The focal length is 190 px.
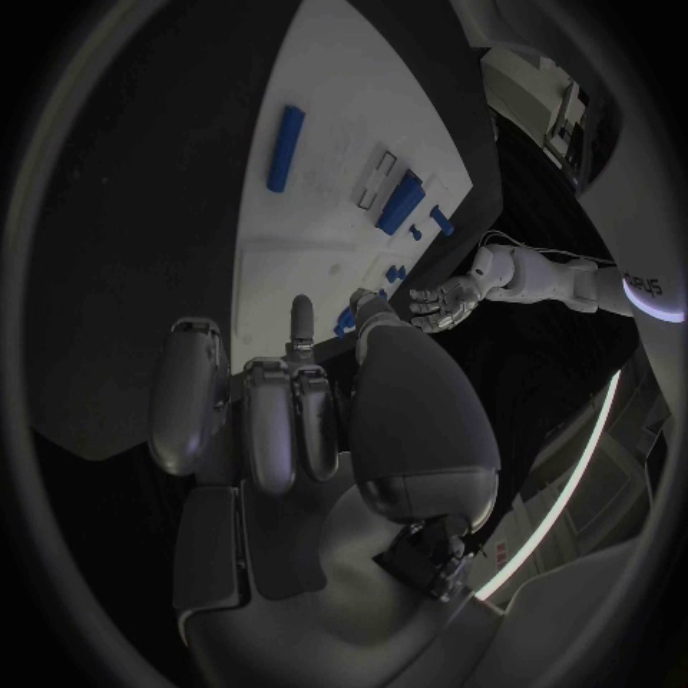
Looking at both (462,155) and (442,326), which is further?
(442,326)

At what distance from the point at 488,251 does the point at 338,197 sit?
0.365 meters

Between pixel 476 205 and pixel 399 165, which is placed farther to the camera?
pixel 476 205

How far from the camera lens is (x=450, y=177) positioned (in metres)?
0.233

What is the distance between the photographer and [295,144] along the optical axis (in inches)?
4.13

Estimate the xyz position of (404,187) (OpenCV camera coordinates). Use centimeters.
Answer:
(7.2, -13.6, 17.6)

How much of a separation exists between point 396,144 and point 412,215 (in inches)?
4.42

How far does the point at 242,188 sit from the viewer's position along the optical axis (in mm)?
121

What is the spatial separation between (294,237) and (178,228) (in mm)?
112

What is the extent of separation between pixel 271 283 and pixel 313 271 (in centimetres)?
5.6

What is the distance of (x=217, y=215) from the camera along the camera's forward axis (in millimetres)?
124

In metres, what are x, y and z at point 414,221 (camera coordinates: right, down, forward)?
(0.121, -0.155, 0.271)

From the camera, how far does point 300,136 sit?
11.3 centimetres

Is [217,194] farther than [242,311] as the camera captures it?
No

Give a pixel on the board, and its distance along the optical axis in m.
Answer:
(344, 188), 0.174 m

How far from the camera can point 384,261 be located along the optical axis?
1.057 ft

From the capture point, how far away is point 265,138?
0.101 m

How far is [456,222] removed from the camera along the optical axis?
1.213 ft
